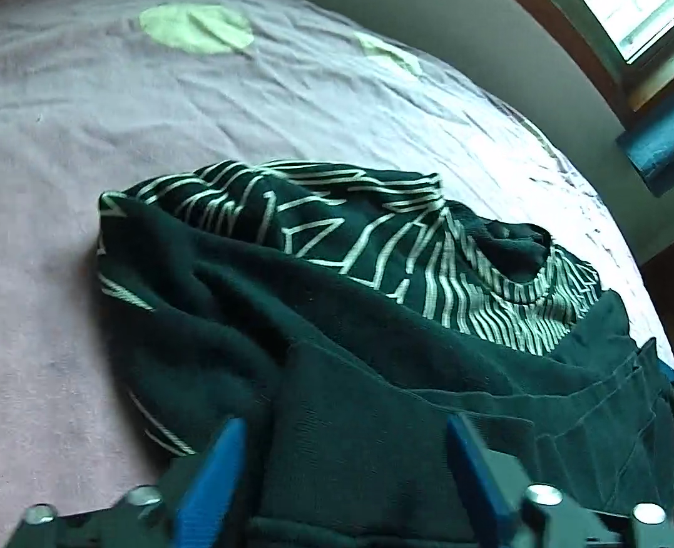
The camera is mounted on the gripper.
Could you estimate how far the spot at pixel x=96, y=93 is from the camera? ~18.7 cm.
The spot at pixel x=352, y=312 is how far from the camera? ~16.6 cm.
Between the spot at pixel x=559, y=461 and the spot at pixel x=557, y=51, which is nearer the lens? The spot at pixel x=559, y=461.
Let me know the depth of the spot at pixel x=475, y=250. ~26.3 cm.
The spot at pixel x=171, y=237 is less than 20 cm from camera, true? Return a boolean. True
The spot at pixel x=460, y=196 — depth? ~34.1 cm.
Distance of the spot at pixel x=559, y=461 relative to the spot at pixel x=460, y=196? ~24.5 cm.
